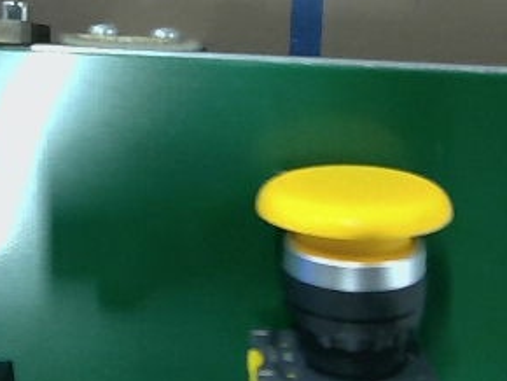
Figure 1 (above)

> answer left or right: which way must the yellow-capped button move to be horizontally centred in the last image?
left
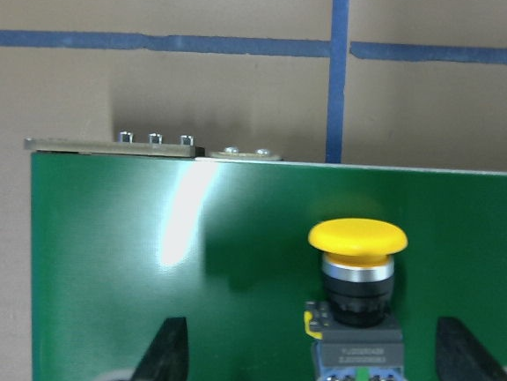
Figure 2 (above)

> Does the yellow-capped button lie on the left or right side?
right
